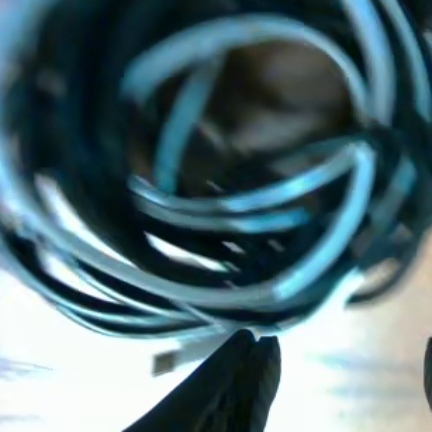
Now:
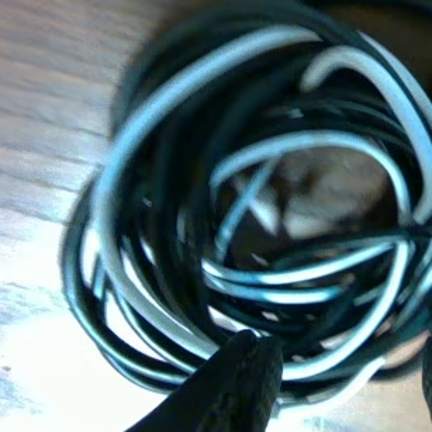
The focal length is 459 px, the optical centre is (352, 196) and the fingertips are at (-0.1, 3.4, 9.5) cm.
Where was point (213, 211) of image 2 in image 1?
[146, 132]
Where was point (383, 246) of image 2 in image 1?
[344, 155]
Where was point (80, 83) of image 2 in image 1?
out of view
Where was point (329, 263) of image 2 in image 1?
[291, 182]
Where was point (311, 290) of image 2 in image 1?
[275, 214]
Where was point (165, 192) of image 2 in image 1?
[82, 107]
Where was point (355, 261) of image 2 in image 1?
[320, 177]
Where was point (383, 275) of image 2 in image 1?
[348, 189]
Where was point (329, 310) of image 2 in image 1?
[298, 237]
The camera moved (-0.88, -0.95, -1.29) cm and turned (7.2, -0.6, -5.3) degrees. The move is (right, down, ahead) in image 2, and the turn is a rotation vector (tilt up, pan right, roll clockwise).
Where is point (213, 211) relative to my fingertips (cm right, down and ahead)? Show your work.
Same point in image 1: (146, 132)
Lens distortion: small
Without the rotation = (146, 132) rotated by (-7.2, 0.6, 5.3) degrees = (158, 172)
Disparity in x = 158 − 213 = -55 px
Pixels from centre = 158 − 352 = -194 px
Depth = (focal length × move right − pixels from centre × move ahead) / disparity = (459 × (-0.88) − (-194) × (-1.29)) / (-55) = (-403.92 − 250.26) / (-55) = -654.18 / (-55) = 11.9 cm
Right of the camera = (x − centre x) × depth / focal length = (213 − 352) × 11.9 / 459 = -3.6 cm
Down from the camera = (y − centre y) × depth / focal length = (211 − 196) × 11.9 / 459 = 0.4 cm
From the fingertips = (right, down, depth) − fingertips = (-3.6, 0.4, 11.9) − (-0.1, 3.4, 9.5) = (-3.5, -3.0, 2.4) cm
Between the fingers? no
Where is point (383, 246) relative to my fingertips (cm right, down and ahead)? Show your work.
Same point in image 1: (344, 155)
Lens distortion: small
Without the rotation = (344, 155) rotated by (-7.2, 0.6, 5.3) degrees = (350, 212)
Disparity in y = 212 − 246 = -34 px
Pixels from centre = 212 − 196 = 16 px
Depth = (focal length × move down − pixels from centre × move ahead) / disparity = (459 × (-0.95) − 16 × (-1.29)) / (-34) = (-436.05 − (-20.64)) / (-34) = -415.41 / (-34) = 12.2 cm
Right of the camera = (x − centre x) × depth / focal length = (383 − 352) × 12.2 / 459 = 0.8 cm
Down from the camera = (y − centre y) × depth / focal length = (246 − 196) × 12.2 / 459 = 1.3 cm
From the fingertips = (right, down, depth) − fingertips = (0.8, 1.3, 12.2) − (-0.1, 3.4, 9.5) = (0.9, -2.1, 2.7) cm
Between the fingers? no
